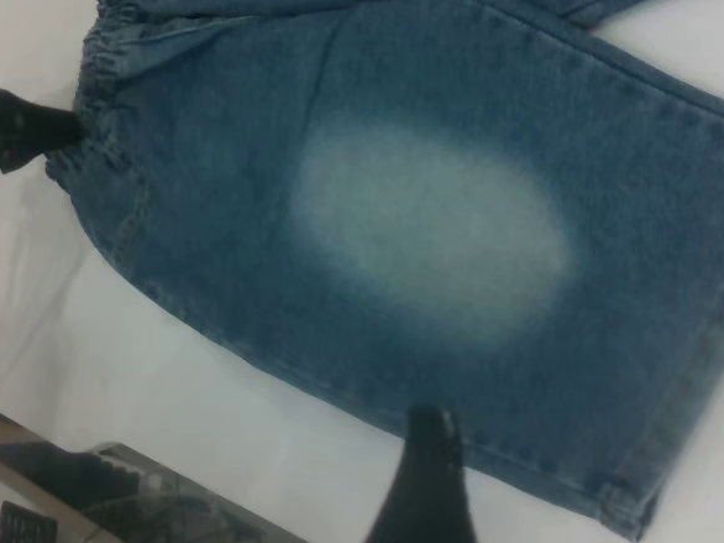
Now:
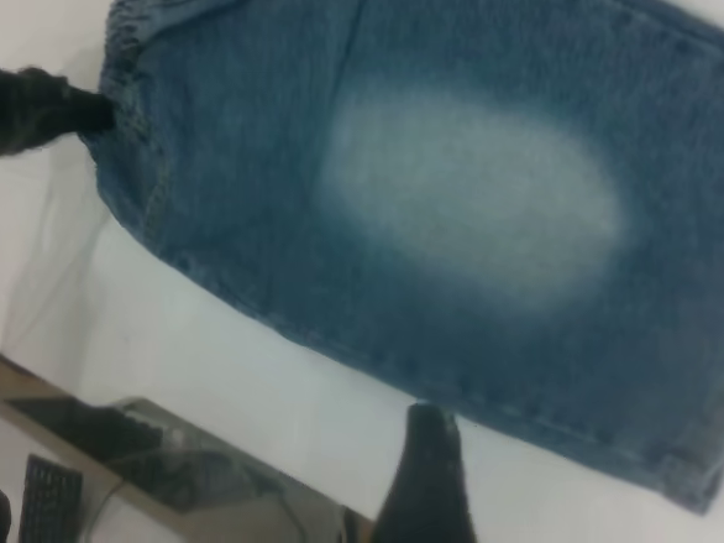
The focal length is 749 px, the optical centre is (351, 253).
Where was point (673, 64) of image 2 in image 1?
[618, 108]
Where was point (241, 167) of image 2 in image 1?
[211, 197]
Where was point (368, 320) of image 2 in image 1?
[327, 349]
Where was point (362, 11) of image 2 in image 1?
[330, 49]
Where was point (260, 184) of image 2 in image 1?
[229, 214]
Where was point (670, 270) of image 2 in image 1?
[612, 305]
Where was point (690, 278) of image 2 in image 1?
[631, 313]
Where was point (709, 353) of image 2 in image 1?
[648, 386]
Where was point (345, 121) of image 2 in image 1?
[311, 155]
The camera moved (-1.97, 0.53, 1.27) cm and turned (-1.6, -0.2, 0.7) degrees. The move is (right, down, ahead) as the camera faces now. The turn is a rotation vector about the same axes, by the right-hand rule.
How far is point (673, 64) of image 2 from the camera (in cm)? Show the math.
Same point in image 1: (618, 108)
Lens distortion: small
Without the rotation = (618, 108) rotated by (1.6, 0.2, -0.7) degrees = (621, 83)
Parallax in x = 621 - 673 = -52 px
Pixels from centre = 621 - 351 = 270 px
Depth = (focal length × move right - pixels from centre × move ahead) / parallax = (749 × (-1.97) - 270 × 1.27) / (-52) = (-1475.53 - 342.9) / (-52) = -1818.43 / (-52) = 35.0 cm
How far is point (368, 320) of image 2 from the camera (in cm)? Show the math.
Same point in image 1: (327, 349)
Lens distortion: small
Without the rotation = (327, 349) rotated by (1.6, 0.2, -0.7) degrees = (331, 328)
Parallax in x = 331 - 368 = -37 px
Pixels from centre = 331 - 351 = -20 px
Depth = (focal length × move right - pixels from centre × move ahead) / parallax = (749 × (-1.97) - (-20) × 1.27) / (-37) = (-1475.53 - (-25.4)) / (-37) = -1450.13 / (-37) = 39.2 cm
